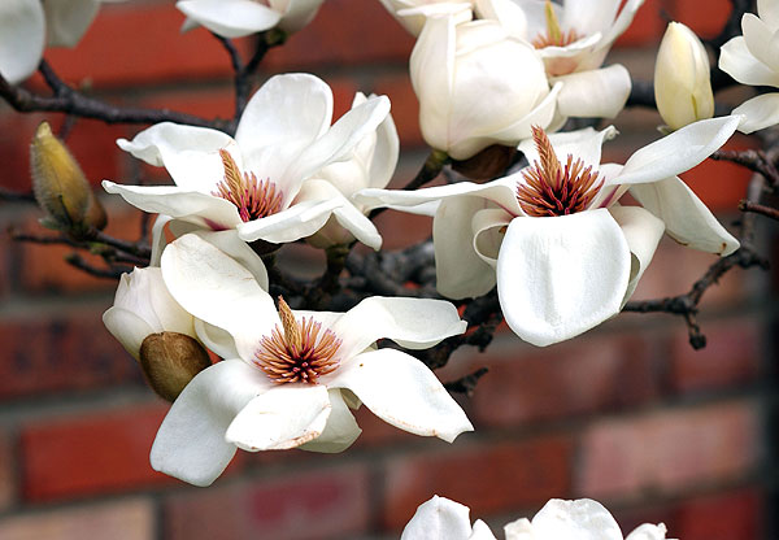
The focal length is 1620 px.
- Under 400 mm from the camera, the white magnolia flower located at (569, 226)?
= Nope.
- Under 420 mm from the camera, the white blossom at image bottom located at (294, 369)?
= Nope.
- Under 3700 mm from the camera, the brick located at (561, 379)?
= Yep.
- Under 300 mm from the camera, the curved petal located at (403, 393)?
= Nope.
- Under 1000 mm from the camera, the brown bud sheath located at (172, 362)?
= Yep.
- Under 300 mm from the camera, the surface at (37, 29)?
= Nope.
